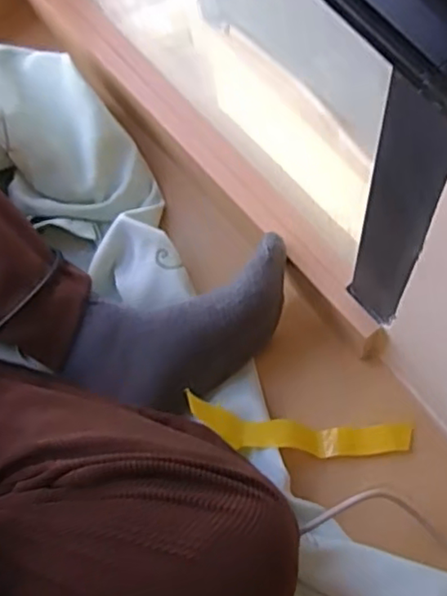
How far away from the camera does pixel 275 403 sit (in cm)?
58.7

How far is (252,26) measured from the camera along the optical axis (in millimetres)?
1963

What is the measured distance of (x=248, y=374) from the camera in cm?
59.4

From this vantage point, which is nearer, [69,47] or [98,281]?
[98,281]

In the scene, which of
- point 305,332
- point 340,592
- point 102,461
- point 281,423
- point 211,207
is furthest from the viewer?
point 211,207

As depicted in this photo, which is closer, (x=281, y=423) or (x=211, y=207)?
(x=281, y=423)

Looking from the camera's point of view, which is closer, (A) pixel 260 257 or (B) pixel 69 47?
(A) pixel 260 257

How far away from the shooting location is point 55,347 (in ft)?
1.877

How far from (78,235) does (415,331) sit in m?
0.349

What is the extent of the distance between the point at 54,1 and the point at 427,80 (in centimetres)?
56.2

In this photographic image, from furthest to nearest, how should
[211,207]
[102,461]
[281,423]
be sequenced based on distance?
1. [211,207]
2. [281,423]
3. [102,461]

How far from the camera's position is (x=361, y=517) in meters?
0.514

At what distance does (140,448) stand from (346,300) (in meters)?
0.235

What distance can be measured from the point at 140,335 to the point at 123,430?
0.114 m

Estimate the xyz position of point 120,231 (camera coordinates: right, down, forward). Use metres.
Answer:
(-0.095, -0.056, 0.629)

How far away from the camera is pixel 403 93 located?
340mm

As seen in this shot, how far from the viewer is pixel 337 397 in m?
0.579

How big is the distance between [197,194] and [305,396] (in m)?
0.257

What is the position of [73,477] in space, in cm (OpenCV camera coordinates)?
(-10.5, 12.9, 42.9)

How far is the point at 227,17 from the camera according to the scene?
1.950m

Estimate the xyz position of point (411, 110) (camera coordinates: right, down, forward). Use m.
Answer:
(0.102, -0.096, 0.345)

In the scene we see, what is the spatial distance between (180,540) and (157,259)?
300 millimetres

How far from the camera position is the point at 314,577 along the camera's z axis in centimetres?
48.5
